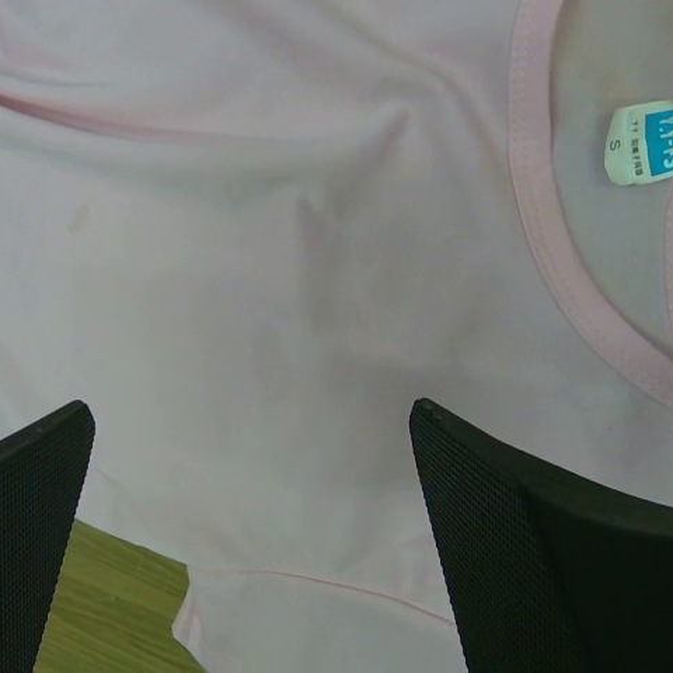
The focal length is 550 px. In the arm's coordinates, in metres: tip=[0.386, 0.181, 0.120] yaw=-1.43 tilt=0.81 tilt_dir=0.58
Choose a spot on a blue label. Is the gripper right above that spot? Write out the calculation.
Blue label: pixel (669, 129)
Where the gripper would land: (351, 349)
Offset right in the picture: about 0.110 m
Offset up in the picture: about 0.082 m
Picture right, in the arm's axes = (cos(yaw), sin(yaw)) = (cos(-1.43), sin(-1.43)) = (0.140, -0.990)
Picture up, in the arm's axes = (-sin(yaw), cos(yaw)) = (0.990, 0.140)
Move = offset right * picture right + offset up * picture up = 0.110 * (0.140, -0.990) + 0.082 * (0.990, 0.140) = (0.097, -0.097) m
New position = tip + move = (0.386, 0.181) + (0.097, -0.097) = (0.483, 0.084) m
Length of the move = sqrt(0.097^2 + (-0.097)^2) = 0.137 m
Lined up (within 0.02 m)? 0.137 >= 0.02, so no
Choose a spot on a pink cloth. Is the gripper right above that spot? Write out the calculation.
Pink cloth: pixel (248, 225)
Where the gripper would land: (351, 349)
Offset right in the picture: about -0.048 m
Offset up in the picture: about 0.054 m
Picture right, in the arm's axes = (cos(yaw), sin(yaw)) = (cos(-1.43), sin(-1.43)) = (0.140, -0.990)
Picture up, in the arm's axes = (-sin(yaw), cos(yaw)) = (0.990, 0.140)
Move = offset right * picture right + offset up * picture up = -0.048 * (0.140, -0.990) + 0.054 * (0.990, 0.140) = (0.047, 0.055) m
New position = tip + move = (0.386, 0.181) + (0.047, 0.055) = (0.433, 0.236) m
Length of the move = sqrt(0.047^2 + 0.055^2) = 0.072 m
Lined up (within 0.02 m)? 0.072 >= 0.02, so no
